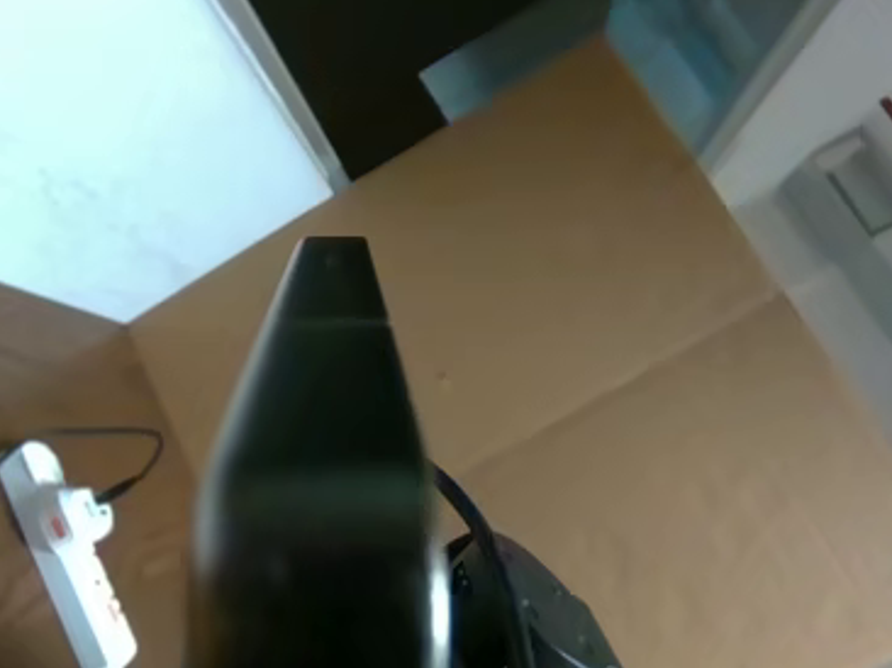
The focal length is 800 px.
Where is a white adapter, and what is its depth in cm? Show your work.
Position in the image: (62, 515)
Edge pixels: (31, 443), (128, 661)
Size in pixels = √((128 - 31)² + (661 - 443)²) = 239 px
Physical size ≈ 20.4 cm
Depth = focal length × physical size / size in pixels = 800 × 20.4 / 239 = 68.3 cm
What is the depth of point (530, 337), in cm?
102.2
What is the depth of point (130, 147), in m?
0.758
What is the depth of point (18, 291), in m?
0.892
